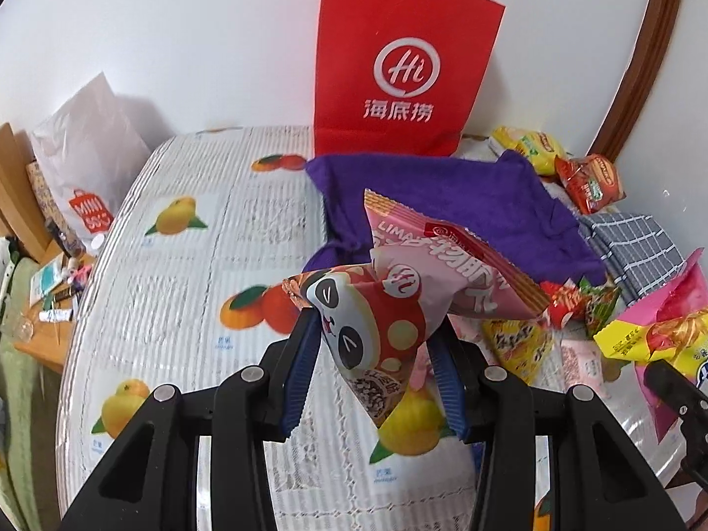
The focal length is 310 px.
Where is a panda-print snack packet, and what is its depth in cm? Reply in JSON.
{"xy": [431, 269], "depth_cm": 8.9}
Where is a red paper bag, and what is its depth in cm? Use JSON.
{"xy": [403, 49], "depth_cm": 31.6}
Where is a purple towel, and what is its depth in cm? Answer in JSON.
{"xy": [500, 199], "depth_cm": 41.1}
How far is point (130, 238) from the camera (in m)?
0.290
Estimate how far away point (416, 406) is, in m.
0.219
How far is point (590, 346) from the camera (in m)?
0.256
